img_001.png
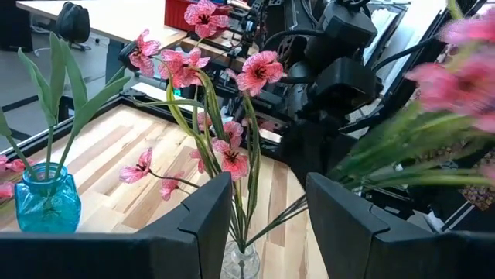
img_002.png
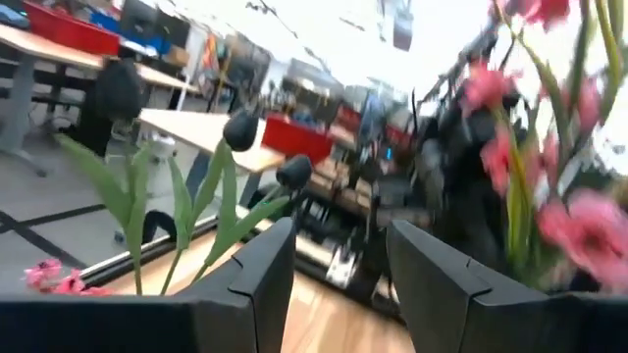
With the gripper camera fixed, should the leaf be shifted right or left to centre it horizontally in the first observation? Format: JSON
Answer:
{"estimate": "right"}
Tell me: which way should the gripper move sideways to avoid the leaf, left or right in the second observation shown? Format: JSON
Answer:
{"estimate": "right"}
